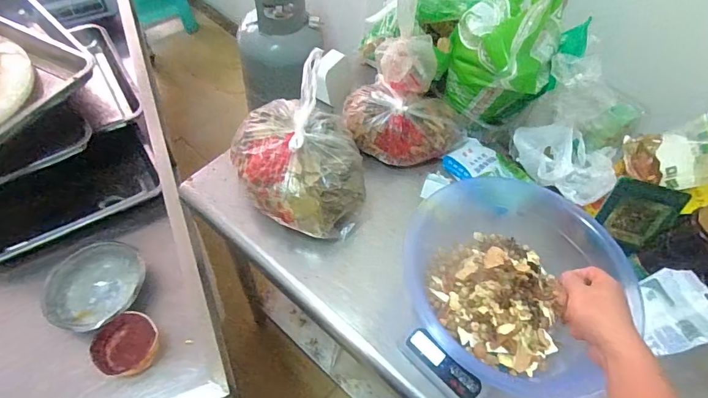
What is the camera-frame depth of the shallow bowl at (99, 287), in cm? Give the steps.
Opposite edges: (45, 280), (144, 280)
Real size parallel to the image plane ≈ 17.9 cm
Size in the image = 144 − 45 = 99 px
Focal length ≈ 430 px
Distance = focal length × real size / size in the image = 430 × 17.9 / 99 = 77.7 cm
